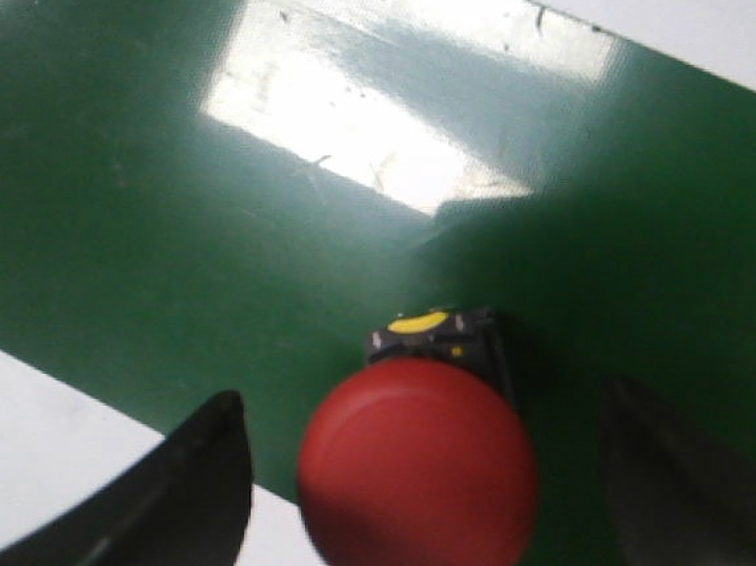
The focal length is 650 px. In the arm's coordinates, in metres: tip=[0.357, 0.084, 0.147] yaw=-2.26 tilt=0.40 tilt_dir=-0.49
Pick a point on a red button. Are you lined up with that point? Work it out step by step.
Red button: pixel (417, 473)
Spot straight below the gripper: (433, 435)
Offset right in the image ≈ -0.002 m
Offset up in the image ≈ -0.003 m
Image right, in the arm's axes = (cos(yaw), sin(yaw)) = (cos(-2.26), sin(-2.26)) = (-0.636, -0.772)
Image up, in the arm's axes = (-sin(yaw), cos(yaw)) = (0.772, -0.636)
Move = offset right × image right + offset up × image up = -0.002 × (-0.636, -0.772) + (-0.003) × (0.772, -0.636) = (-0.001, 0.003) m
Goal = tip + move = (0.357, 0.084) + (-0.001, 0.003) = (0.356, 0.087) m
Length of the move = √((-0.001)² + 0.003²) = 0.003 m
Lined up (within 0.02 m)? 0.003 < 0.02, so yes
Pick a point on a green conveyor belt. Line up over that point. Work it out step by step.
Green conveyor belt: pixel (196, 218)
Spot straight below the gripper: (433, 435)
Offset right in the image ≈ -0.071 m
Offset up in the image ≈ 0.047 m
Image right, in the arm's axes = (cos(yaw), sin(yaw)) = (cos(-2.26), sin(-2.26)) = (-0.636, -0.772)
Image up, in the arm's axes = (-sin(yaw), cos(yaw)) = (0.772, -0.636)
Move = offset right × image right + offset up × image up = -0.071 × (-0.636, -0.772) + 0.047 × (0.772, -0.636) = (0.081, 0.025) m
Goal = tip + move = (0.357, 0.084) + (0.081, 0.025) = (0.438, 0.109) m
Length of the move = √(0.081² + 0.025²) = 0.085 m
Lined up to begin with (within 0.02 m)? 0.085 ≥ 0.02, so no
